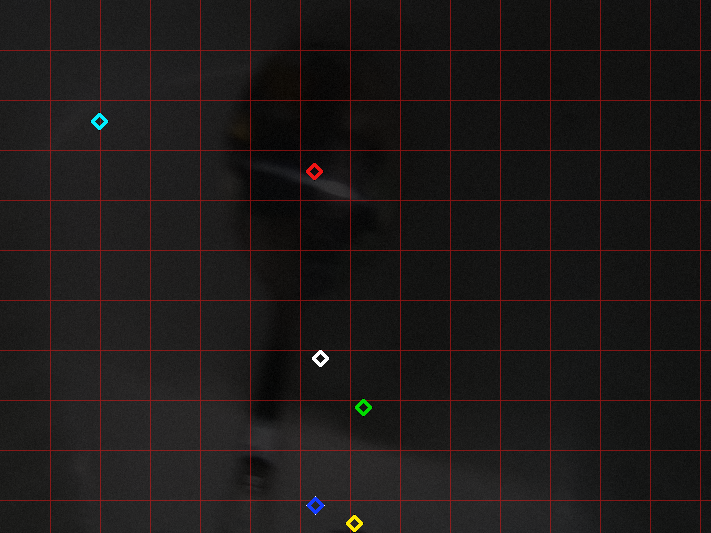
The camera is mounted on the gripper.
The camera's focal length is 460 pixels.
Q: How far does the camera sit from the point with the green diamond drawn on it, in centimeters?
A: 11.5
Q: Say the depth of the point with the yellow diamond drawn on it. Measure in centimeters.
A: 12.2
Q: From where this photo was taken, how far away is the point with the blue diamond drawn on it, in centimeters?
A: 12.1
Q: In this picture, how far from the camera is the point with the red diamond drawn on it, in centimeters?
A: 9.1
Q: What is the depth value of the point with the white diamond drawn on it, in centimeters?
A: 11.2
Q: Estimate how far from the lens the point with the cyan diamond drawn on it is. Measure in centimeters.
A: 9.3
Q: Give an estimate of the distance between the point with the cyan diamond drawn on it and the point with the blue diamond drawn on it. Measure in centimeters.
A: 10.4
